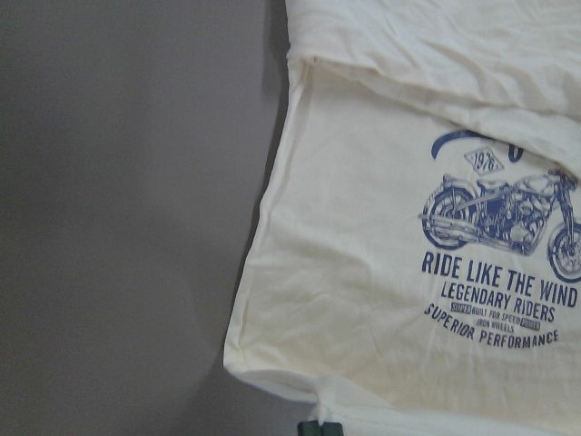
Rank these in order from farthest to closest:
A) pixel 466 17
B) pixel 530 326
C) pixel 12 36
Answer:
pixel 530 326 > pixel 466 17 > pixel 12 36

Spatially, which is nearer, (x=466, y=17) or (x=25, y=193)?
(x=25, y=193)

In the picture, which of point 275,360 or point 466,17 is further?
point 466,17

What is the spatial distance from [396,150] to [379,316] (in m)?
0.126

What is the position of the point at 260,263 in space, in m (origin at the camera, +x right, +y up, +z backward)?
(-0.022, -0.030, -0.297)

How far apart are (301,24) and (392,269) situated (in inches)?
7.47

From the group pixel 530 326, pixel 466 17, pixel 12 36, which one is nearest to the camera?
pixel 12 36

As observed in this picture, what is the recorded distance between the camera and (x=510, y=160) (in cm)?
34.4

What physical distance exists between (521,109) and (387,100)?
12.0 cm

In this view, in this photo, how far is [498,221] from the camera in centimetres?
34.3

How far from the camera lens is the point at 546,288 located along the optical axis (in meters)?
0.356

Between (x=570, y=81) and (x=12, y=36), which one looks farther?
(x=570, y=81)

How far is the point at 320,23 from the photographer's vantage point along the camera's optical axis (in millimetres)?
300

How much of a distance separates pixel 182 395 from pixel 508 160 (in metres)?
0.307

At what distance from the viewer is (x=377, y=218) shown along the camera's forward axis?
317mm

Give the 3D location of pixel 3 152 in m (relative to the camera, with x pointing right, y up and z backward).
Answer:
(-0.175, 0.042, -0.256)

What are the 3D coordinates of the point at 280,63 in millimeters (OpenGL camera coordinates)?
(-7, 110, -296)

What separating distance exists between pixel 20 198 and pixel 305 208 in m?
0.182

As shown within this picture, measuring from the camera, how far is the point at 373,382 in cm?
31.8

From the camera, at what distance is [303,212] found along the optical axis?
0.303 meters

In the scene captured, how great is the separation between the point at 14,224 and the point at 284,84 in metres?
0.197

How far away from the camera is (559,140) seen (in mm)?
355

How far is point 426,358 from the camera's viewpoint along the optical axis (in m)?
0.327
